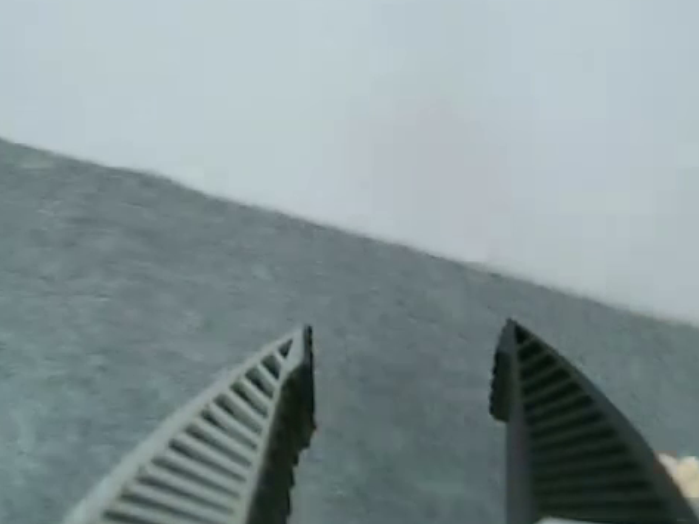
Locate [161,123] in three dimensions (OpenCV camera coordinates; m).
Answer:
(-0.115, -0.085, 0.409)

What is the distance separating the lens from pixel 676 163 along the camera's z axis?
38.8cm

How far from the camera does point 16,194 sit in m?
0.416

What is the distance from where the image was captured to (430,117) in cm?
38.2

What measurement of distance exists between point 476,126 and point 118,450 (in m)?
0.262

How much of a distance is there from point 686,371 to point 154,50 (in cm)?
42.0

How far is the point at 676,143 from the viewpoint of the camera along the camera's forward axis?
37.7 cm

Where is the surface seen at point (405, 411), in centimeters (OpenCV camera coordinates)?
(3.4, 9.0, 40.5)

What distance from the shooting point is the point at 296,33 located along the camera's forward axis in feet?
1.145

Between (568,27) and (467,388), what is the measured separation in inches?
8.80

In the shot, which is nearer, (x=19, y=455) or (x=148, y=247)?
(x=19, y=455)

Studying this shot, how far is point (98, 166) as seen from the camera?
44.5 centimetres

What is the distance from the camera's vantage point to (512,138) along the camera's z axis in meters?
0.386

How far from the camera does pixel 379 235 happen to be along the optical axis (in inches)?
18.38

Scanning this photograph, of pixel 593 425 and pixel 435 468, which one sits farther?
pixel 435 468

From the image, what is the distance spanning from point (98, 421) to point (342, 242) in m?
0.193

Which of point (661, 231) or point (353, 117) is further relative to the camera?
point (661, 231)
